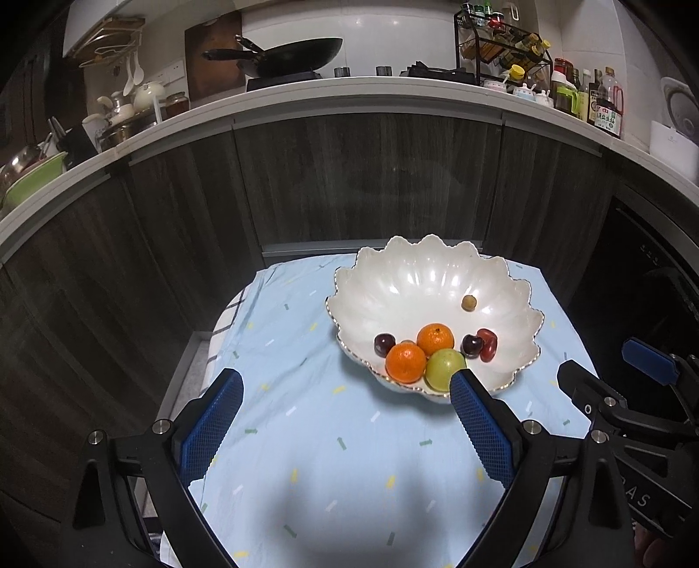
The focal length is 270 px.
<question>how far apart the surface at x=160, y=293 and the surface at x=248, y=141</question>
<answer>The distance from the surface at x=160, y=293 to the surface at x=248, y=141 is 57.7 centimetres.</answer>
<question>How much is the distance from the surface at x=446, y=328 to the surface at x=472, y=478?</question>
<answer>The vector from the surface at x=446, y=328 to the surface at x=472, y=478 has a length of 18.3 centimetres.</answer>
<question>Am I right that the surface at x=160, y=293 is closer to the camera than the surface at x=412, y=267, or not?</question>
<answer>No.</answer>
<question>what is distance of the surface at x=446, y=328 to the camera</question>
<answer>Along the camera's viewing axis, the surface at x=446, y=328 is 31.4 centimetres out.</answer>
